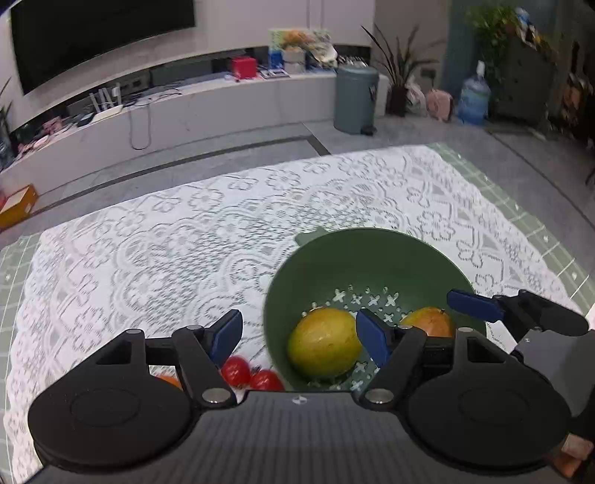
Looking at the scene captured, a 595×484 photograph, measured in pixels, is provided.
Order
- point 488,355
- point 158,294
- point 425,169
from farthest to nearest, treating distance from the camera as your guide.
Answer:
1. point 425,169
2. point 158,294
3. point 488,355

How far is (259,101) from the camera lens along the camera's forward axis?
57.42 inches

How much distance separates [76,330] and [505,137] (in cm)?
284.8

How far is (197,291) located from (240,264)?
67mm

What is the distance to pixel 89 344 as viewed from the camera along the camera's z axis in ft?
0.861

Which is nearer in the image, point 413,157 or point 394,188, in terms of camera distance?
point 394,188

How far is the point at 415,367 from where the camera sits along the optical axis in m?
0.073

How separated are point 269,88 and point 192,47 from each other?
580mm

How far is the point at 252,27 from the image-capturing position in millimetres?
1299

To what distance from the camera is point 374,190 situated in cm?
46.6

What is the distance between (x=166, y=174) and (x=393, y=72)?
5.453 feet

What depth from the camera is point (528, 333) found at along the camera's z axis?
0.120 m

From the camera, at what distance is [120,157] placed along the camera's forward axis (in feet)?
4.475

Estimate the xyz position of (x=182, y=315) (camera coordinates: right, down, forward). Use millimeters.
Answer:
(-138, 79, 302)

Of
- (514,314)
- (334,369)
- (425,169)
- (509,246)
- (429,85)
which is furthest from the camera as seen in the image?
(429,85)

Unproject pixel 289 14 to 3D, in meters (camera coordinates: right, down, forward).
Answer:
(-0.061, -1.479, 1.292)

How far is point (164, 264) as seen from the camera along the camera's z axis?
35.4 centimetres

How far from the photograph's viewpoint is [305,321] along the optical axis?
243mm

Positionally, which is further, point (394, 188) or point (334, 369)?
point (394, 188)

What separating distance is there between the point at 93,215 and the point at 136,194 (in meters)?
0.868

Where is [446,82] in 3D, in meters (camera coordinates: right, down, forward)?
(1.335, -1.499, 1.919)

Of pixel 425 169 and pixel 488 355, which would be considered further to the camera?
pixel 425 169

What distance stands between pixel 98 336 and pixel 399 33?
2317mm
